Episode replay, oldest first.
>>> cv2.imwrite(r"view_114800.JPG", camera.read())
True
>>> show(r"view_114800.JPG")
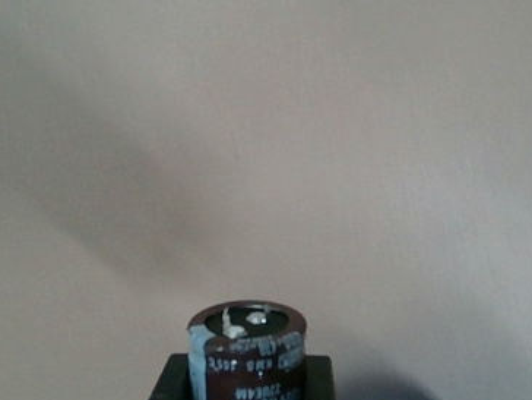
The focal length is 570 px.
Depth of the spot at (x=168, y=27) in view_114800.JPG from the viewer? 0.215 m.
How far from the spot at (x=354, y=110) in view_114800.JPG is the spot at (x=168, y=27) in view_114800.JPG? 0.078 m.
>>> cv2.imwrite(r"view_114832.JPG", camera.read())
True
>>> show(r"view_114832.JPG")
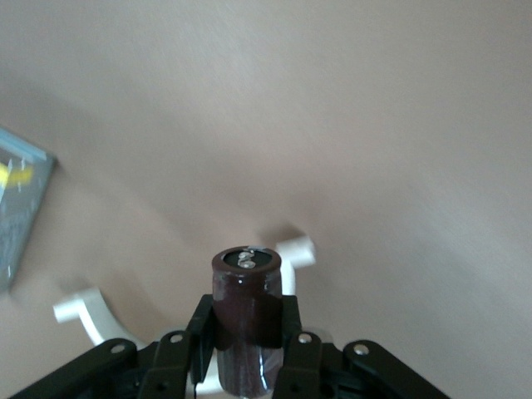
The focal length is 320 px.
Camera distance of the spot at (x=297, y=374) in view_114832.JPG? 0.090 m.
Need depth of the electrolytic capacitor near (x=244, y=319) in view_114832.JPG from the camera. 0.130 m.
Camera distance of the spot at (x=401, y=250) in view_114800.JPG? 0.235 m.
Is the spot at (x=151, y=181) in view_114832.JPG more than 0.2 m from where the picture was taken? Yep.
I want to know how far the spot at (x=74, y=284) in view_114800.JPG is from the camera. 0.235 m.
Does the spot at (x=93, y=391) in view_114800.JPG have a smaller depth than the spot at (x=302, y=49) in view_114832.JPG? Nope.
